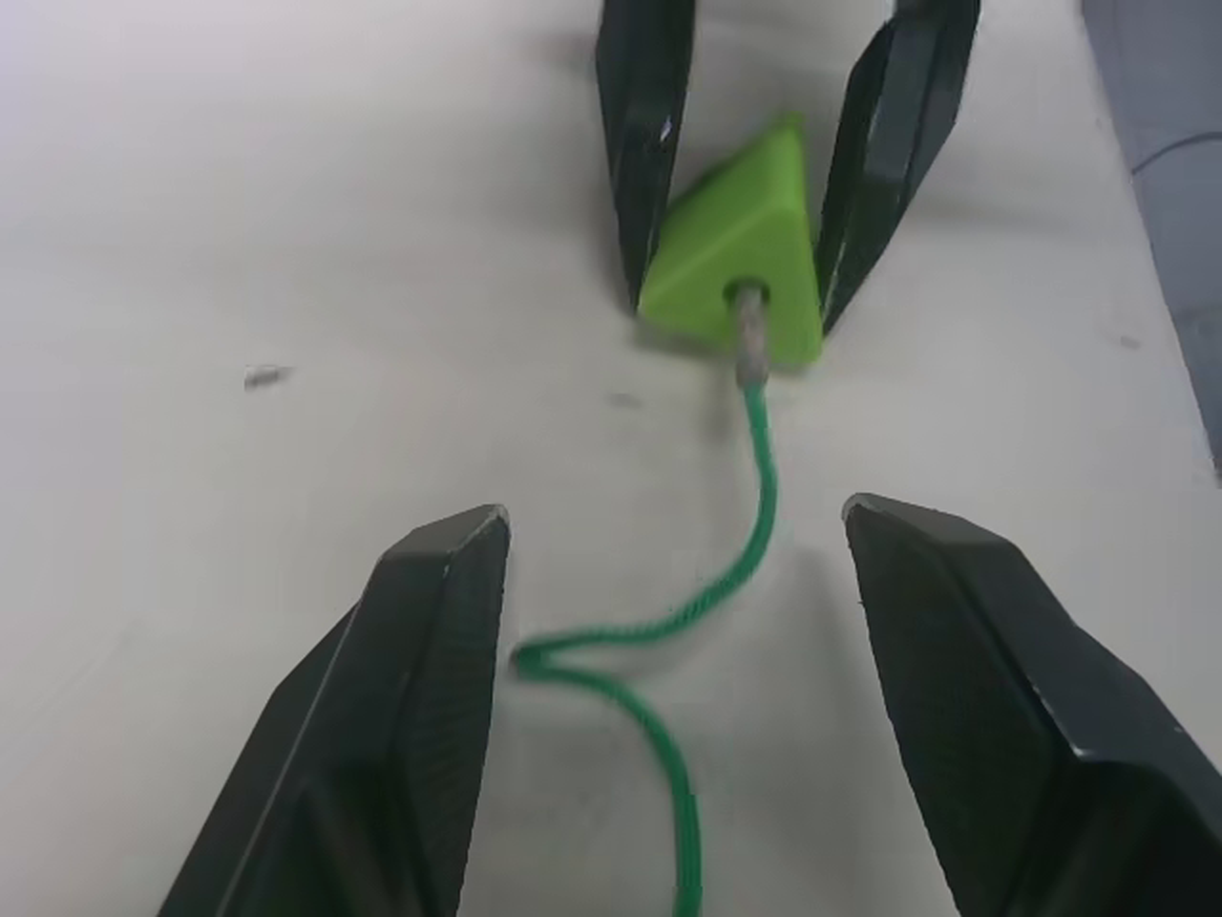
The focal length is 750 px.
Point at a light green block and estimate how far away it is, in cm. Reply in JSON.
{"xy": [739, 228], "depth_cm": 11.4}
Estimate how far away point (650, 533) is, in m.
0.111
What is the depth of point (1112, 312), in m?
0.144
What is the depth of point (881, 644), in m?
0.085
